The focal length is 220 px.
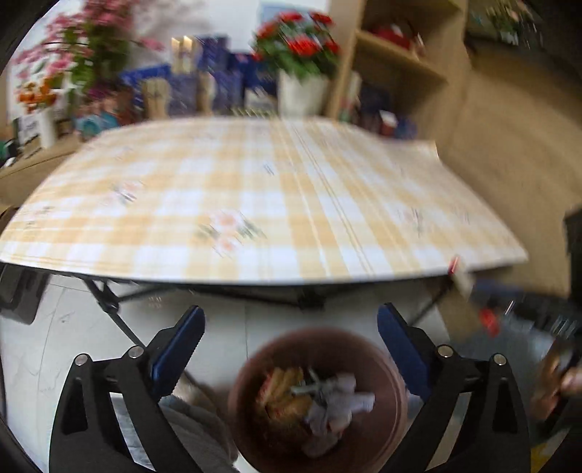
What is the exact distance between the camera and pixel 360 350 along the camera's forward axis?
32.3cm

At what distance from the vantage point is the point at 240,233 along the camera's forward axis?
22.8 cm

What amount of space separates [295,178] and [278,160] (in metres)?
0.07

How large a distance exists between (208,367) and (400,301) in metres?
0.73

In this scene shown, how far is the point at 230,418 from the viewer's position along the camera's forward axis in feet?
0.68

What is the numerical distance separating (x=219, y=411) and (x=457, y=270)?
2.011ft

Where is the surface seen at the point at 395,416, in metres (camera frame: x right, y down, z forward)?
(0.161, 0.265, 0.235)

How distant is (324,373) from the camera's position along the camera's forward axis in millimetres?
410

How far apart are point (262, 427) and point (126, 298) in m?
0.34

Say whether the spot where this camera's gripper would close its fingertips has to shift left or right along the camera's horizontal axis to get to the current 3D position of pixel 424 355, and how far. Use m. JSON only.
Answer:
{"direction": "right", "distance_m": 0.051}

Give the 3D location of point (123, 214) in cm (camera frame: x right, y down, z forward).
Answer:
(-20.4, -3.4, 21.9)

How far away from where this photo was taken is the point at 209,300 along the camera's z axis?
0.69 metres

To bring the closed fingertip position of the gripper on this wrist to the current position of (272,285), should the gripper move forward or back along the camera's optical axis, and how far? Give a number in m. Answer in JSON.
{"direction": "forward", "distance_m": 0.064}

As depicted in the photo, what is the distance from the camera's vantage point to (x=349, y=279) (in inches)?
8.23

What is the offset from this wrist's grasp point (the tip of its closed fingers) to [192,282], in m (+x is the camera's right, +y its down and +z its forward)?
(-0.083, 0.000, 0.049)

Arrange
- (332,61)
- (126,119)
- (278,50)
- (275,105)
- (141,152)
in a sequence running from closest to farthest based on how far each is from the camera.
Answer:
(141,152) < (278,50) < (332,61) < (126,119) < (275,105)

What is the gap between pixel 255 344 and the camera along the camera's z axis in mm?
614

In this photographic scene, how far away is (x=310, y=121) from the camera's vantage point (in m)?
0.62

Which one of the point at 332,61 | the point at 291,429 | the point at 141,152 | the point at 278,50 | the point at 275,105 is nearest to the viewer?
the point at 291,429

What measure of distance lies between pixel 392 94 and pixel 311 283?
3.609ft

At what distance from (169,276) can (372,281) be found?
0.641 ft

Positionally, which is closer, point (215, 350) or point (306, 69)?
point (306, 69)

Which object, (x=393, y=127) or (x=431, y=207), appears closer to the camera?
(x=431, y=207)

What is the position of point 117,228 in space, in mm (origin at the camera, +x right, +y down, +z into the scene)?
(-198, -16, 202)

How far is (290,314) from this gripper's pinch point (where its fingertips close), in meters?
0.61

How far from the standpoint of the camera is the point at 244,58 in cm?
64.2

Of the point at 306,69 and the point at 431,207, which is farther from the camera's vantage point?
the point at 306,69
